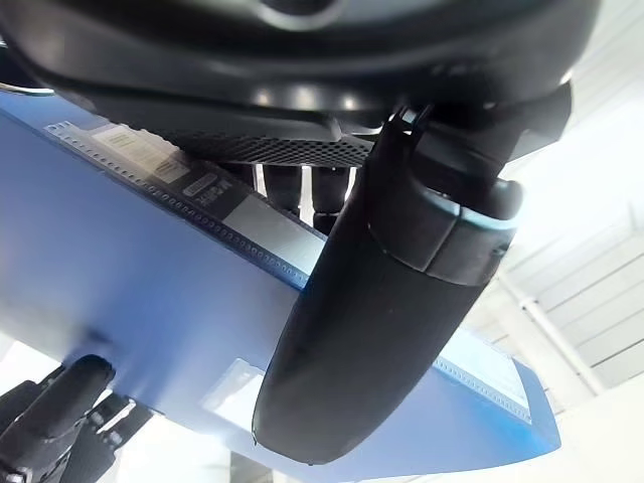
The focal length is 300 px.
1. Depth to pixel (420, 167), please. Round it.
The depth is 5 centimetres.
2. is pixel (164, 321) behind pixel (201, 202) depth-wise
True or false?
true
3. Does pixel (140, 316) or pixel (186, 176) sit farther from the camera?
It's pixel (140, 316).
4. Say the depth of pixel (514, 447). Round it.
Approximately 13 centimetres.
